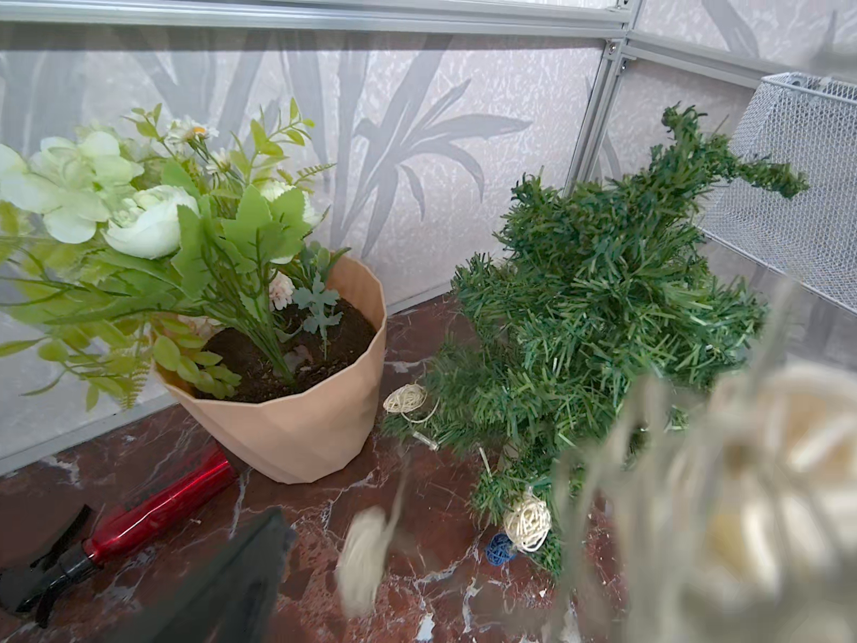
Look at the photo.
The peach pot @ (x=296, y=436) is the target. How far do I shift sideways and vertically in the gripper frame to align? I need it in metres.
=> Go 0.146 metres to the left and 0.139 metres down.
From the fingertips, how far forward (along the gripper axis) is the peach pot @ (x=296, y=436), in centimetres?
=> Looks like 17.5 centimetres.
